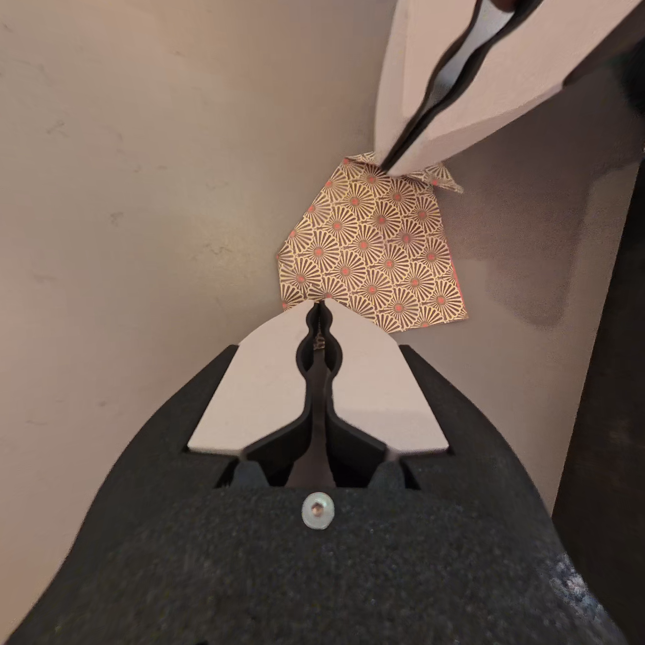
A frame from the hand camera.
Would you say pixel (511, 66) sits under 40 mm away from the camera?
A. No B. Yes
A. No

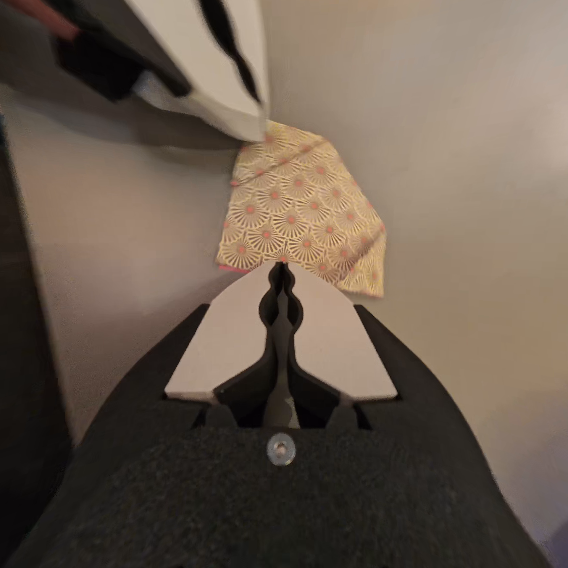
Would you say pixel (215, 404) sits under 35 mm away from the camera?
A. Yes B. No
B. No

